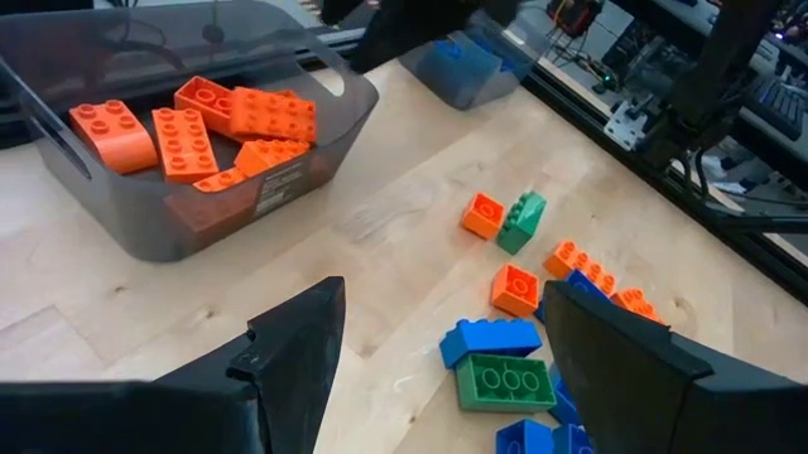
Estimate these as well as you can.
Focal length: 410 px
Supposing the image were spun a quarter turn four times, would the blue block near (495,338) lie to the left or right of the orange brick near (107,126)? Right.
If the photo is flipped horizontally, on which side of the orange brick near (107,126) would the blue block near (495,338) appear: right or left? Left.
